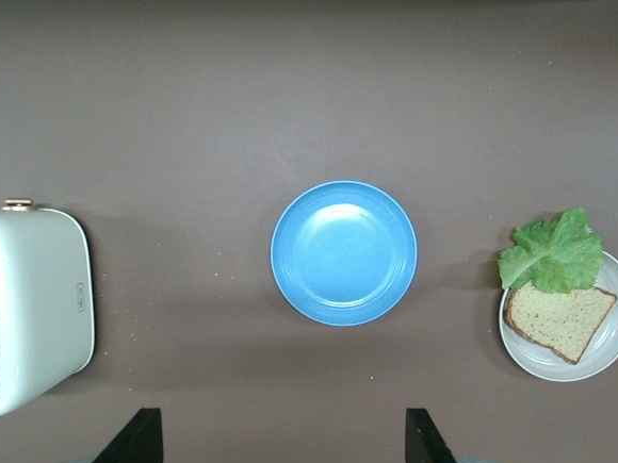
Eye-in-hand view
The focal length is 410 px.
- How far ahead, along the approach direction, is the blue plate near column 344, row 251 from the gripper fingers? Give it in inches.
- 16.5 in.
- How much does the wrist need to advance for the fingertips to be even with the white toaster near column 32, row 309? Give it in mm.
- 278 mm.
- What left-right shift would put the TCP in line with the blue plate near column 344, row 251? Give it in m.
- Right by 0.056 m.
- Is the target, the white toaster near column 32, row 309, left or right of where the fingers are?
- Left.
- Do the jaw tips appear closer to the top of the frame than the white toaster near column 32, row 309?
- No.
